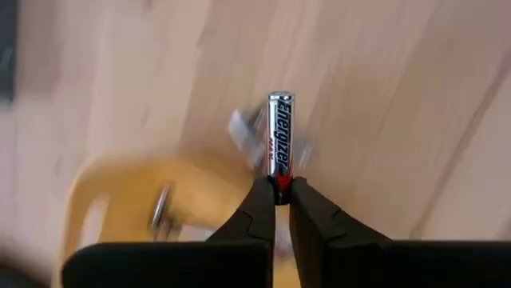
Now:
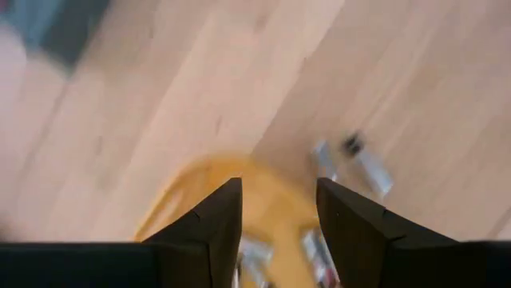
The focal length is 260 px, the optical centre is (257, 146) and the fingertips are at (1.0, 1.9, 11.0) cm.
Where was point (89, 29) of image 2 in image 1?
[9, 63]
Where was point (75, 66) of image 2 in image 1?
[13, 100]
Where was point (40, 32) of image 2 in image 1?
out of view
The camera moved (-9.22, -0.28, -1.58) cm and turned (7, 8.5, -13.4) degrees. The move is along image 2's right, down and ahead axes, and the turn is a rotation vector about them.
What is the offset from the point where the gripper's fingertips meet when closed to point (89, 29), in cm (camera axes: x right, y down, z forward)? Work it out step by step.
Match in image 1: (9, 63)
Lens distortion: small
Corrected for the turn = (9, 63) rotated by (-7, -8.5, 13.4) degrees = (-34, 21)
Shift in x = -34 - 89 = -123 px
Pixels from centre = -34 - 257 = -291 px
Depth = (focal length * move right - pixels from centre * move ahead) / shift = (260 * (-9.22) - (-291) * (-1.58)) / (-123) = (-2397.2 - 459.78) / (-123) = -2856.98 / (-123) = 23.2 cm
Right of the camera ~ -15.3 cm
Down from the camera ~ -10.7 cm
From the fingertips = (right, down, depth) - fingertips = (-15.3, -10.7, 23.2) - (1.0, 1.9, 11.0) = (-16.3, -12.6, 12.2) cm
Is that point where the fingertips would close? no
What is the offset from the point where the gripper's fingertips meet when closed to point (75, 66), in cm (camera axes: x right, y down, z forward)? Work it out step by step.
Match in image 1: (13, 100)
Lens distortion: small
Corrected for the turn = (13, 100) rotated by (-7, -8.5, 13.4) degrees = (-45, 60)
Shift in x = -45 - 75 = -120 px
Pixels from centre = -45 - 257 = -302 px
Depth = (focal length * move right - pixels from centre * move ahead) / shift = (260 * (-9.22) - (-302) * (-1.58)) / (-120) = (-2397.2 - 477.16) / (-120) = -2874.36 / (-120) = 24.0 cm
Right of the camera ~ -17.1 cm
Down from the camera ~ -7.5 cm
From the fingertips = (right, down, depth) - fingertips = (-17.1, -7.5, 24.0) - (1.0, 1.9, 11.0) = (-18.1, -9.4, 13.0) cm
Is that point where the fingertips would close? no
